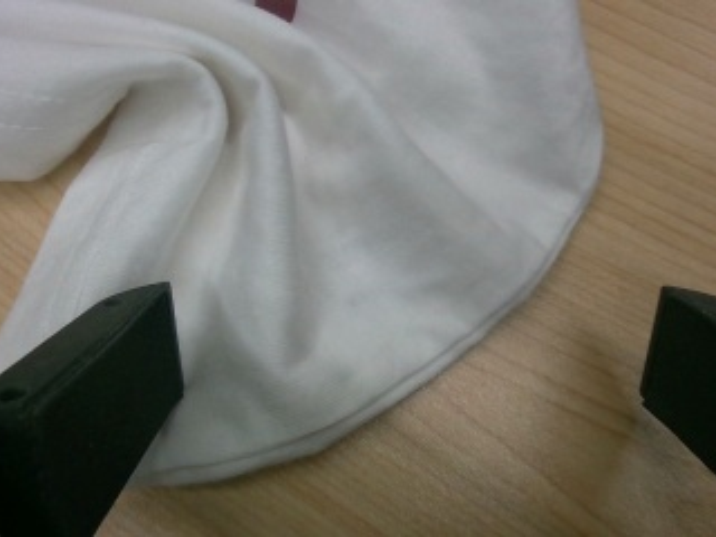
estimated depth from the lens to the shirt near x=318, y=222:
10.0 centimeters.
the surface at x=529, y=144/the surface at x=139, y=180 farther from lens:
The surface at x=529, y=144.
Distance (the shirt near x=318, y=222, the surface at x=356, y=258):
1.4 centimeters.
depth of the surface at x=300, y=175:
10.6 centimeters.
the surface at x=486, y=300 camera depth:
10.6 centimeters.
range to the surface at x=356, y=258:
10.9 centimeters.
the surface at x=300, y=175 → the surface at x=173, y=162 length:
2.6 centimeters.
